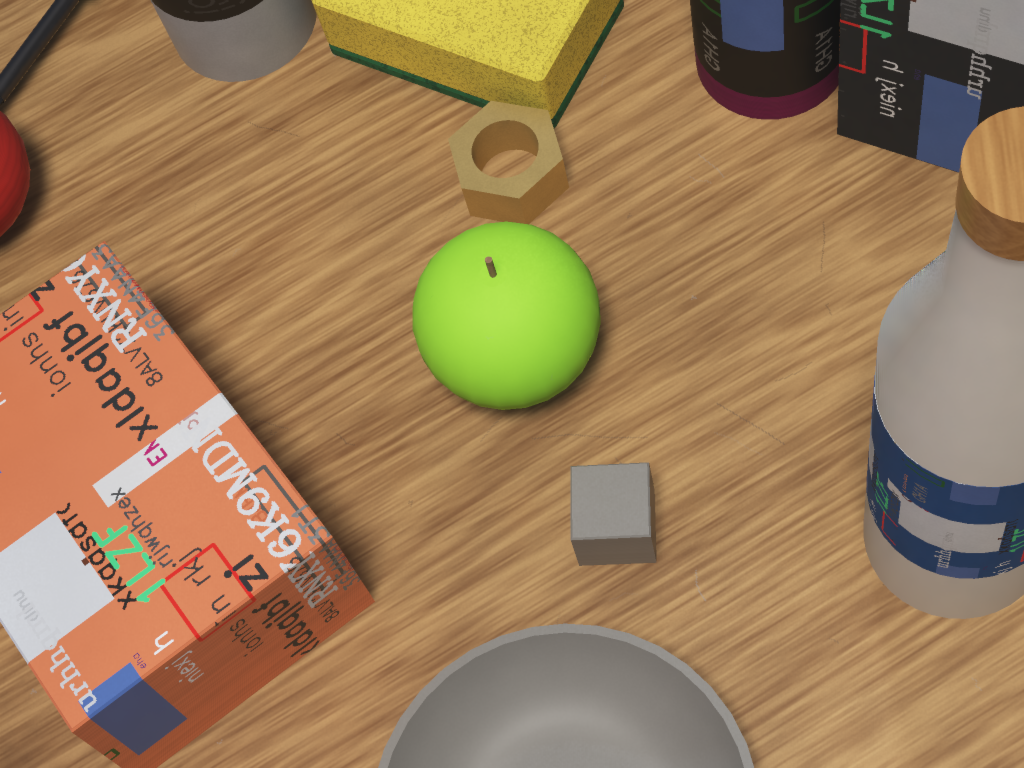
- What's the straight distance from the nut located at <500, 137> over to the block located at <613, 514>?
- 17 cm
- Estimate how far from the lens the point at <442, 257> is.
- 62 cm
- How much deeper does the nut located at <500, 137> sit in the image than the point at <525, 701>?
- 9 cm
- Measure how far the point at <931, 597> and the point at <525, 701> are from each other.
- 13 cm
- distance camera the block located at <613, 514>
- 61 cm
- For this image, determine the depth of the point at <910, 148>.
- 67 cm
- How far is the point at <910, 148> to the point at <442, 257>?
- 18 cm
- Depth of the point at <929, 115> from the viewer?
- 65 cm
